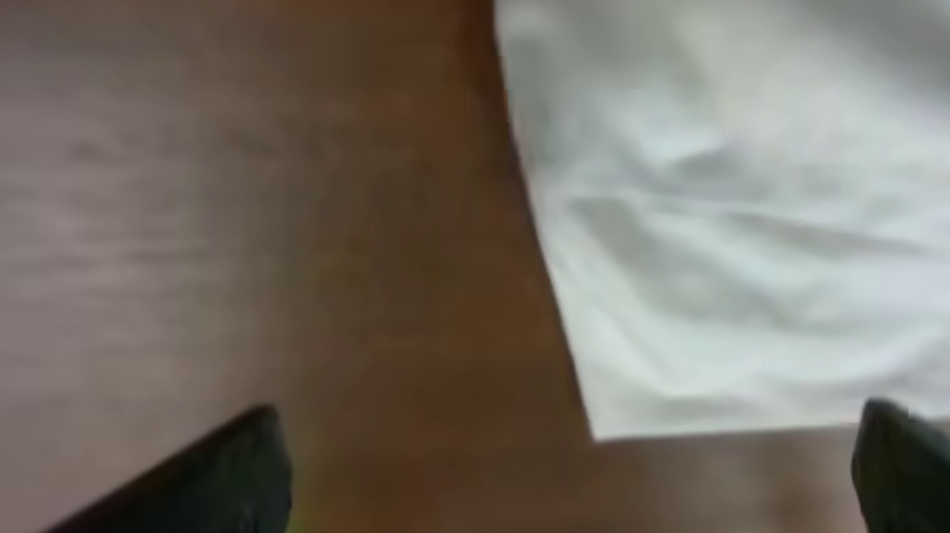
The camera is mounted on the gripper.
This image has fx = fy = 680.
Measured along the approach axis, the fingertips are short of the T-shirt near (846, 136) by 0.063 m.
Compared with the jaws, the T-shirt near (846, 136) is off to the right.
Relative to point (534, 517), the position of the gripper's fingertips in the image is higher.
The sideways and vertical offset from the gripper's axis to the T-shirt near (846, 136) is 0.058 m to the right and 0.021 m up.
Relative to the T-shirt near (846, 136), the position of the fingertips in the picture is lower.
